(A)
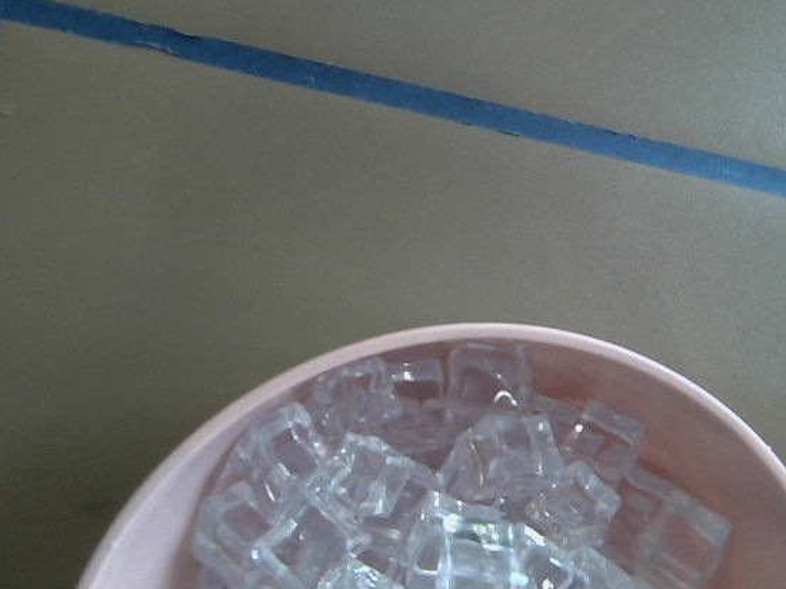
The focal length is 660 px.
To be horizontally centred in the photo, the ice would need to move left.
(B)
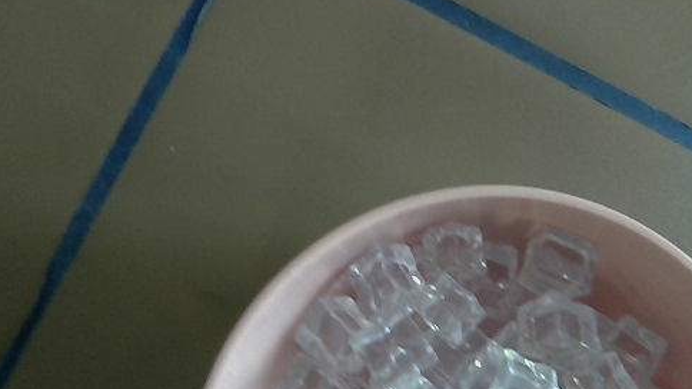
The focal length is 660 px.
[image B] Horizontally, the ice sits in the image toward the right.
